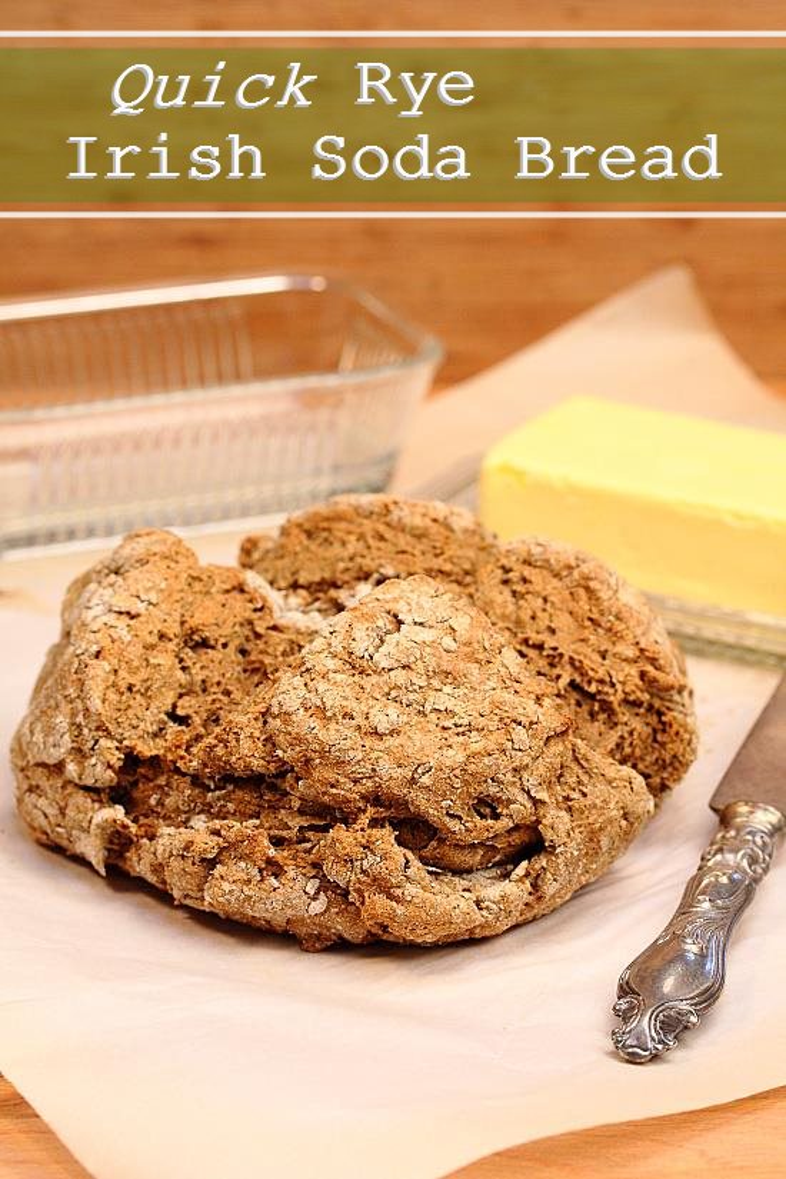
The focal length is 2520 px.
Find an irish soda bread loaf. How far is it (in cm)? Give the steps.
Location: (350, 726)
Endpoints: (25, 726), (688, 732)
Span in pixels = sqrt((688 - 25)^2 + (732 - 726)^2) = 663 px
Actual span ≈ 17.5 cm
Distance = focal length * actual span / span in pixels = 2520 * 17.5 / 663 = 66.5 cm
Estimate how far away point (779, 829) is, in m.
0.687
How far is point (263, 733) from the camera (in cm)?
65.4
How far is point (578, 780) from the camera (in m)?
0.665
